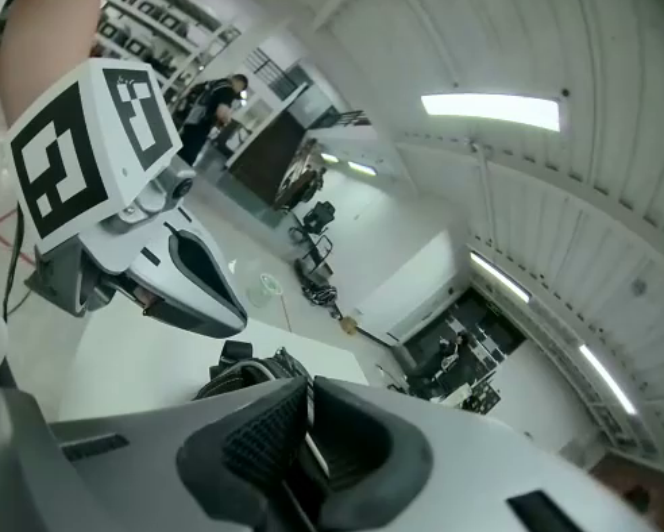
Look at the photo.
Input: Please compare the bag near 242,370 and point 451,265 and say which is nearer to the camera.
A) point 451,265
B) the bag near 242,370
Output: B
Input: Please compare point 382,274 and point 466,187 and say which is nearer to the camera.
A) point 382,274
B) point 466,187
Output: B
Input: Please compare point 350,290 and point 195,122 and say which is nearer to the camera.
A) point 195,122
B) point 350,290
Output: A
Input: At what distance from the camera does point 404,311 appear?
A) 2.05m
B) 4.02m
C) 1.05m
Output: B
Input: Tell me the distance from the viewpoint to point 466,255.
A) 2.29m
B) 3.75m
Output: B
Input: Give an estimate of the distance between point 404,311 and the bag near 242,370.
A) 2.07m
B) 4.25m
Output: B
